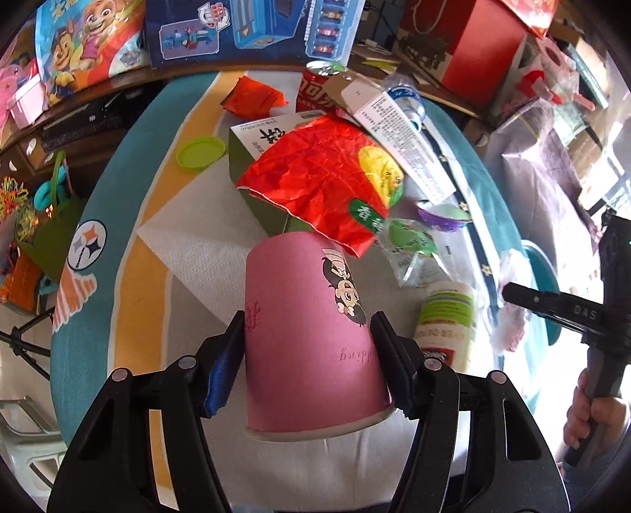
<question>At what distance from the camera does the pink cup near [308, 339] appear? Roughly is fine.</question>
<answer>roughly 78 mm</answer>
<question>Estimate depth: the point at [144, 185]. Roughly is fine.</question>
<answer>roughly 207 mm</answer>
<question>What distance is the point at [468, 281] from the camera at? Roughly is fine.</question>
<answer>roughly 223 mm</answer>
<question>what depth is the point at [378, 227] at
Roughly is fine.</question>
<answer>roughly 117 mm</answer>
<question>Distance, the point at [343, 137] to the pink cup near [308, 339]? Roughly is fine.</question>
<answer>roughly 133 mm</answer>
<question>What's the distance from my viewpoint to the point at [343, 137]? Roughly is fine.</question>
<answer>roughly 151 mm</answer>
